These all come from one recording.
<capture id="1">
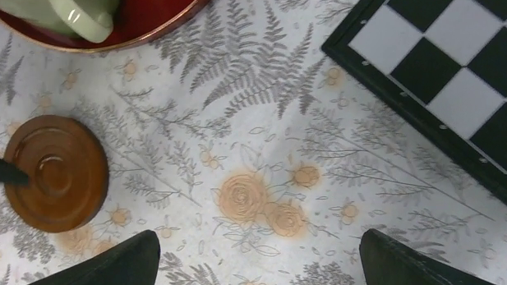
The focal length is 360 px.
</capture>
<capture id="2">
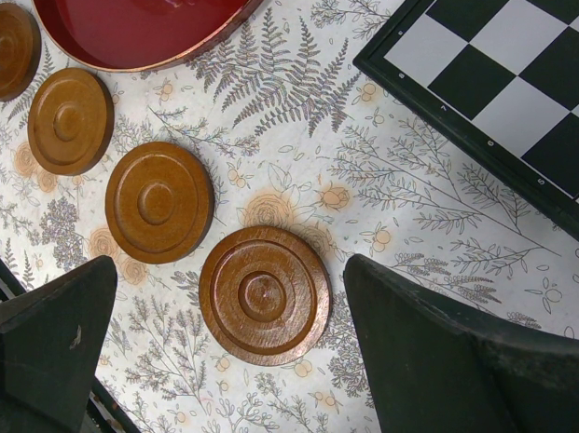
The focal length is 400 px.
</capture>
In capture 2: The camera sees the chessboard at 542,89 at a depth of 24 cm.
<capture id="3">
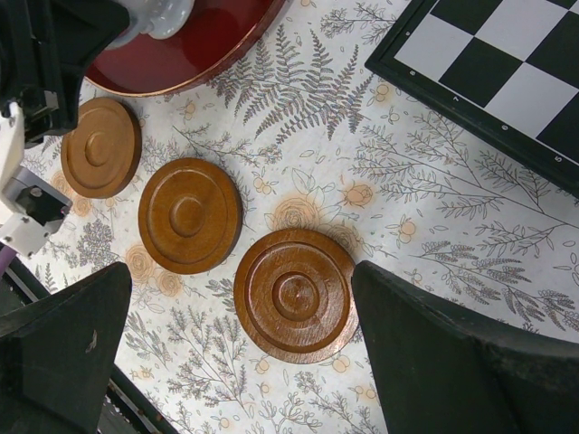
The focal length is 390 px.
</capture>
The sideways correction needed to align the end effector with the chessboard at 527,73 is 18 cm right.
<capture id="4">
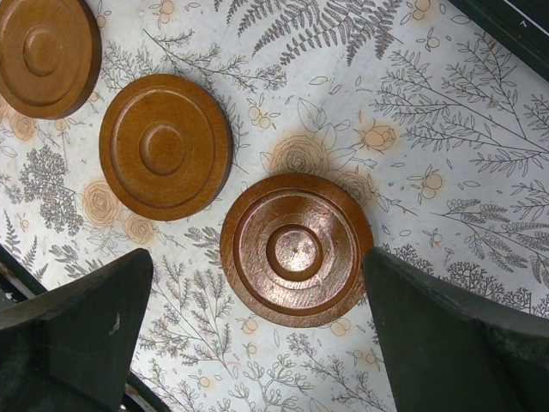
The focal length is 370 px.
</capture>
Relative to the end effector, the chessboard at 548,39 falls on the right.
